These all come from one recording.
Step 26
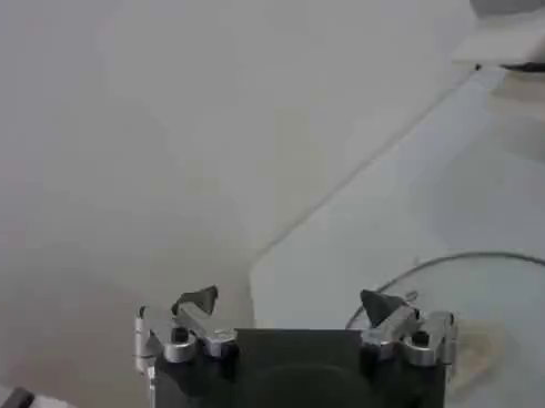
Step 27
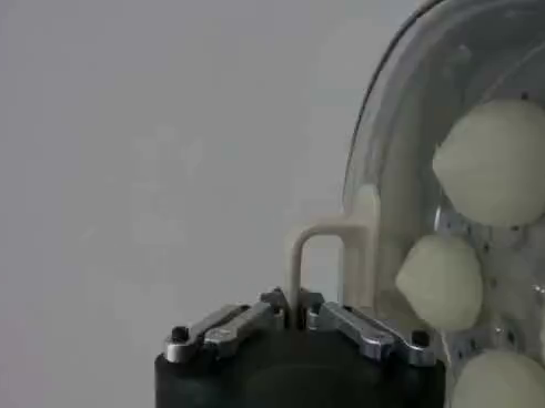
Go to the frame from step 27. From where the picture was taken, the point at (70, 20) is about 0.46m away.
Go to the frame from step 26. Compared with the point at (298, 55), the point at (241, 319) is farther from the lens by 0.21m.
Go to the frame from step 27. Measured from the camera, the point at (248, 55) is 0.48m away.
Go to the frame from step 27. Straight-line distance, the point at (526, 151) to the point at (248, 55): 0.38m.
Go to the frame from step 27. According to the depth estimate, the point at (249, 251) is 0.53m from the camera.
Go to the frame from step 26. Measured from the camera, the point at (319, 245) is 0.61m away.
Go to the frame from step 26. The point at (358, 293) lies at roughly 0.48m from the camera.
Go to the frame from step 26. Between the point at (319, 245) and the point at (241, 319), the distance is 0.30m.
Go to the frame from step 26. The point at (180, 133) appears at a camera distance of 0.62m.
